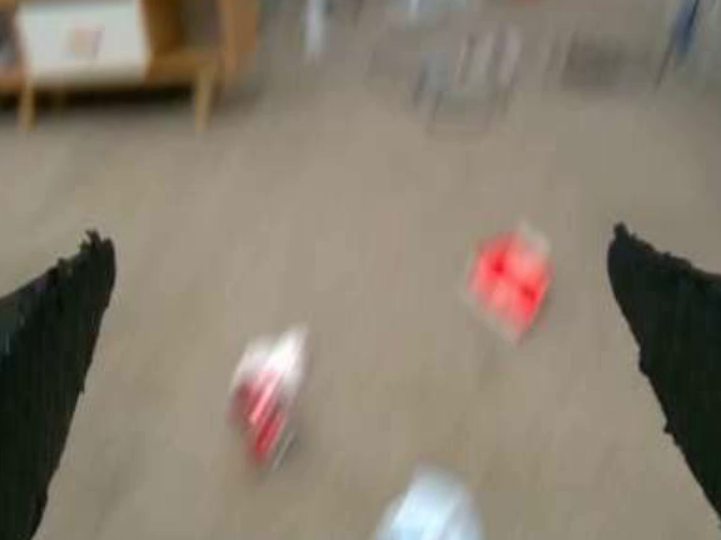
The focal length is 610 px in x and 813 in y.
(1) What depth would a depth sensor at the camera report for the spot at x=322, y=214, in cm? Roughly is fine. Don't use digits.
Solution: one hundred forty-seven centimetres
(2) Looking at this photo, would you say the spot at x=498, y=24 is nearer to the camera than the spot at x=465, y=318? True or false?
Solution: false
(3) Would the spot at x=79, y=56 be more than 91 centimetres from the camera in this shot? True or false?
Solution: true
(4) Find the depth of the spot at x=719, y=113. (in cm) Roughly is fine. Don't use digits.
Solution: one hundred seventy-nine centimetres
(5) So how far away from us is the spot at x=269, y=131 in this picture, in cm? Roughly is fine. Don't use digits.
Solution: one hundred ninety-six centimetres
(6) Is distance camera to the spot at x=616, y=146 smaller than 100 centimetres? True or false?
Solution: false
